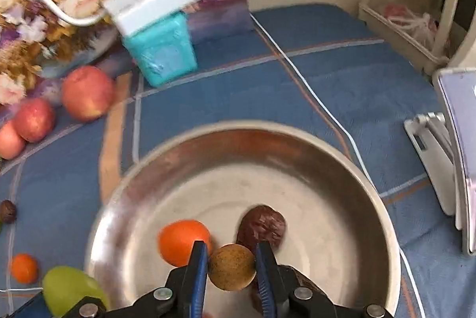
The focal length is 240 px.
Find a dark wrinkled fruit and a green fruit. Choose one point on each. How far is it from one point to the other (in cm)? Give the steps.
Dark wrinkled fruit: pixel (261, 223), depth ≈ 15.9 cm
Green fruit: pixel (66, 286), depth ≈ 11.4 cm
Gap in the image plane ≈ 12.5 cm
Depth gap = 15.9 - 11.4 = 4.5 cm
Straight-line distance = √(gap in the image plane² + depth gap²) = √(12.5² + 4.5²) = 13.3 cm
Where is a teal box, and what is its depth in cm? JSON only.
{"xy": [162, 51], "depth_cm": 25.5}
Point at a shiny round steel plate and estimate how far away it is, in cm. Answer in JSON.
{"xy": [213, 171], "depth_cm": 21.3}
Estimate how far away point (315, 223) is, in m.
0.180
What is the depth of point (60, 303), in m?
0.106
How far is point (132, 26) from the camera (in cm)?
21.8
